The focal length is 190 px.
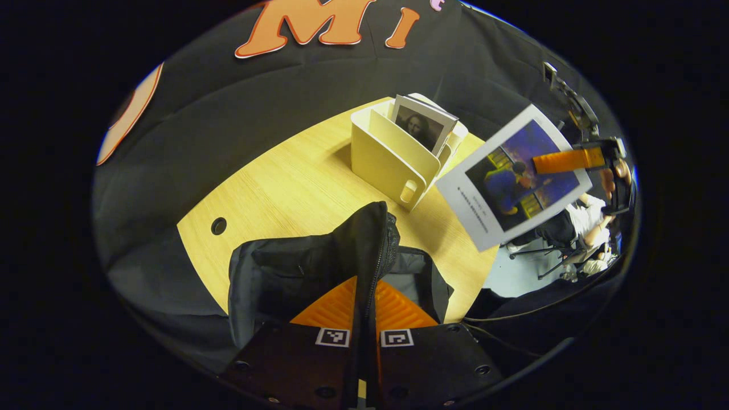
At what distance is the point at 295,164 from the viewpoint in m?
0.533

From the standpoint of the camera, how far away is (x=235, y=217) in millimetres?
430

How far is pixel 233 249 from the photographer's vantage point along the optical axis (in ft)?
1.264

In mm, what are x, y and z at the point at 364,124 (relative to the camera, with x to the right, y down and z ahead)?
(4, -249, 427)

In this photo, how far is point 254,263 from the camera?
31.9 centimetres

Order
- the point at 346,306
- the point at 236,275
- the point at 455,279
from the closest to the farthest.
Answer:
the point at 346,306 → the point at 236,275 → the point at 455,279

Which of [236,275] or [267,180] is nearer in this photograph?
[236,275]

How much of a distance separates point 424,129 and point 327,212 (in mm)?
355

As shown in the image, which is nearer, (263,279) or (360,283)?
(360,283)

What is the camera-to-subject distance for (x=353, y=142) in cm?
42.6

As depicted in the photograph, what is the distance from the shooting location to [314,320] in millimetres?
78

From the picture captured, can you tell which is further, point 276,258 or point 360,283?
point 276,258

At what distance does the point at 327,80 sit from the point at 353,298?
636 mm

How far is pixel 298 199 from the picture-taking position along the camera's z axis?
475mm

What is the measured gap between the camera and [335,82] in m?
0.466

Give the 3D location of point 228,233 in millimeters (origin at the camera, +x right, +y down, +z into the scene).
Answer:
(-379, 77, 405)

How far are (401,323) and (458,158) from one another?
2.364ft

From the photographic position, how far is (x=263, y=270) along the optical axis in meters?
0.320

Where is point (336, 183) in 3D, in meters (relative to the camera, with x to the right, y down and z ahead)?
(-0.076, -0.082, 0.509)

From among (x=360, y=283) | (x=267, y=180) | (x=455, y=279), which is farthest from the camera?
(x=267, y=180)

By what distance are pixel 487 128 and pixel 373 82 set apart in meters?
0.946

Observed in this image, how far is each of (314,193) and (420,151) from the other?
0.304 meters

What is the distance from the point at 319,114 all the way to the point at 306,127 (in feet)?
0.238
